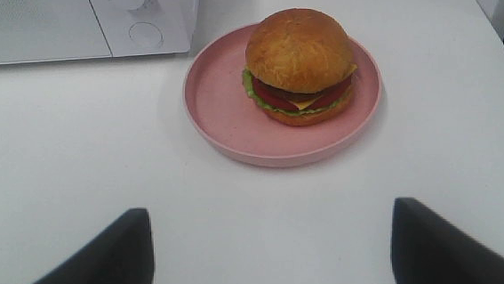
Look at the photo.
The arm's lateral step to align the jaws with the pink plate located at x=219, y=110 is 4.2 cm left.
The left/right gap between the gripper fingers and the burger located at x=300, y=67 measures 3.7 cm right.
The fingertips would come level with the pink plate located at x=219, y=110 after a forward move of 34.3 cm.
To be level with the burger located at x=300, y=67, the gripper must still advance 28.1 cm.
